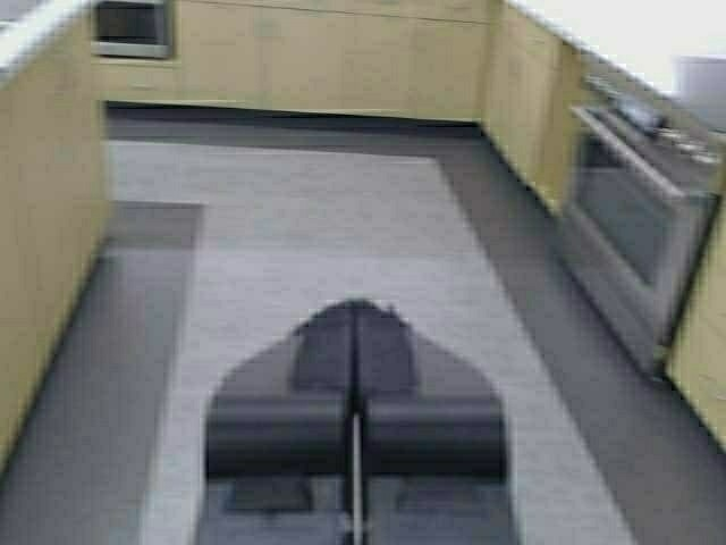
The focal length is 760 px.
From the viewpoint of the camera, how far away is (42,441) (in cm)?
182.2

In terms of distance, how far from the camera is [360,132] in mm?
4004

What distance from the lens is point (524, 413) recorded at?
2.08 metres

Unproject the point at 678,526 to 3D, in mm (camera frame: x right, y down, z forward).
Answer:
(722, 536, 1764)

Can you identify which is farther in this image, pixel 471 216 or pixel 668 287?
pixel 471 216

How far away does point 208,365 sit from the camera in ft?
7.06

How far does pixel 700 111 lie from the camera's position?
2.00m

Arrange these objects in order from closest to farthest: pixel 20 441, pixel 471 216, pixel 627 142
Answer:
pixel 20 441 < pixel 627 142 < pixel 471 216

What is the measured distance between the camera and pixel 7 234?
1.64 metres

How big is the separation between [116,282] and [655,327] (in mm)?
1685

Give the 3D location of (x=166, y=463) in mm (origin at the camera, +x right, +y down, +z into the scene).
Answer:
(-479, 398, 1797)

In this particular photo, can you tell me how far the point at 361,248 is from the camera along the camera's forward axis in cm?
285.5

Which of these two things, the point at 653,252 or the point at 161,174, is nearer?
the point at 653,252

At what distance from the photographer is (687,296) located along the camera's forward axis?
6.738 ft

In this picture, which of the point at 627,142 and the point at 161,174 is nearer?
the point at 627,142

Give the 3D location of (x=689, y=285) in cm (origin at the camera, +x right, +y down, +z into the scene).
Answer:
(86.1, -2.8, 203.5)

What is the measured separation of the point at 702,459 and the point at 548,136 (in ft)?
5.20

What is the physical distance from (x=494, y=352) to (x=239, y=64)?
88.03 inches

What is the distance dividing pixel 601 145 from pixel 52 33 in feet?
5.52

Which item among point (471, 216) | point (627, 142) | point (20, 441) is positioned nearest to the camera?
point (20, 441)

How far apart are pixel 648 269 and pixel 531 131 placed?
1251mm

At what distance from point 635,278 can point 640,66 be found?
68.5cm

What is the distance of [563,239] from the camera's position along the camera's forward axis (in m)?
2.81
